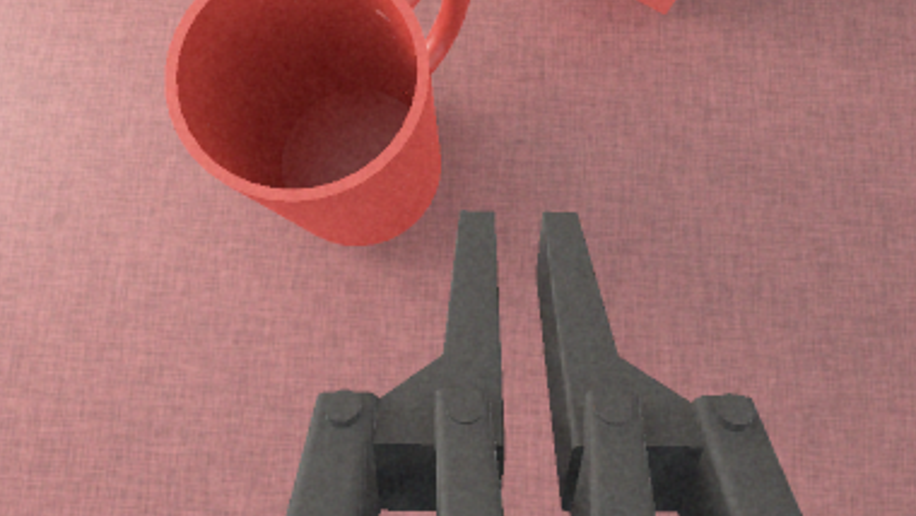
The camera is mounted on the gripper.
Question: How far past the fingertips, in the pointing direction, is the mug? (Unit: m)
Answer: Approx. 0.155 metres.

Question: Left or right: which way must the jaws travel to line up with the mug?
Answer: Left.

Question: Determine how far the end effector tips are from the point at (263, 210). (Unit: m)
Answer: Approx. 0.189 metres.

